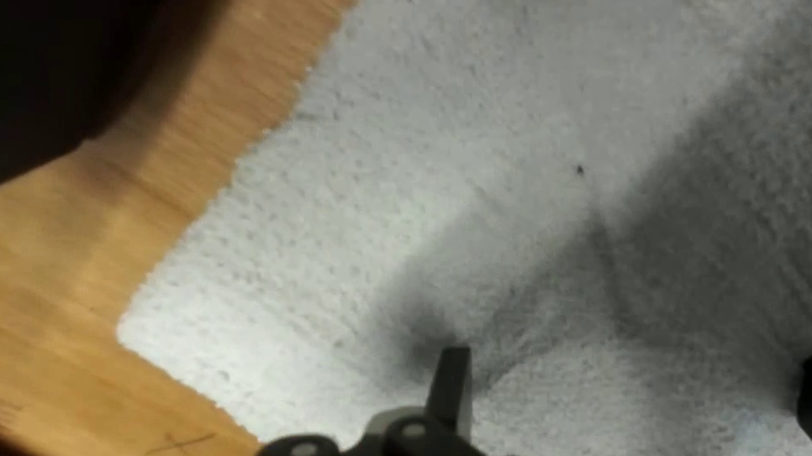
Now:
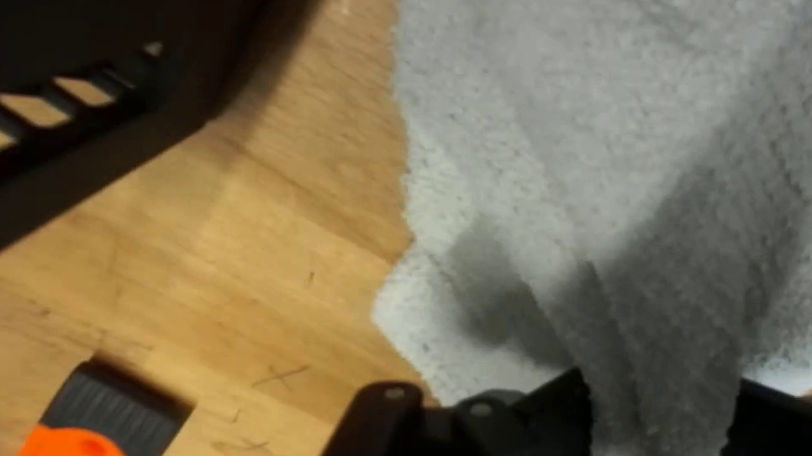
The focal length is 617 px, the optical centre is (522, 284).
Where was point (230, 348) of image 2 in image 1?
[118, 411]
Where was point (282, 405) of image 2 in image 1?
out of view
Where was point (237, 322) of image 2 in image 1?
[126, 380]
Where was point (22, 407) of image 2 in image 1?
out of view
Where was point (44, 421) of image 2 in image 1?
out of view
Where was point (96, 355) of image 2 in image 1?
out of view
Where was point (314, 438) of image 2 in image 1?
out of view
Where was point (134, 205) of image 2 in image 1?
out of view
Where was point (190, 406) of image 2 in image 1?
out of view
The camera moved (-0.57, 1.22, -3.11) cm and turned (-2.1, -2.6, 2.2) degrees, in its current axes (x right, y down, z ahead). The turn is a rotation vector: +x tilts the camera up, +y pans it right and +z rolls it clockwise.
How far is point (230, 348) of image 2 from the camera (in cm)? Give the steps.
In image 1: (118, 411)
Lens distortion: small
With the camera's turn undone = (118, 411) rotated by (2.1, 2.6, -2.2) degrees = (164, 399)
Parallax in x = 164 - 230 = -66 px
Pixels from centre = 164 - 522 = -358 px
Depth = (focal length * move right - pixels from centre * move ahead) / parallax = (617 * (-0.57) - (-358) * (-3.11)) / (-66) = (-351.69 - 1113.38) / (-66) = -1465.07 / (-66) = 22.2 cm
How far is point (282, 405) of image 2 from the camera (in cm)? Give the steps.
In image 1: out of view, so can't triangulate
Estimated depth ≈ 23.6 cm
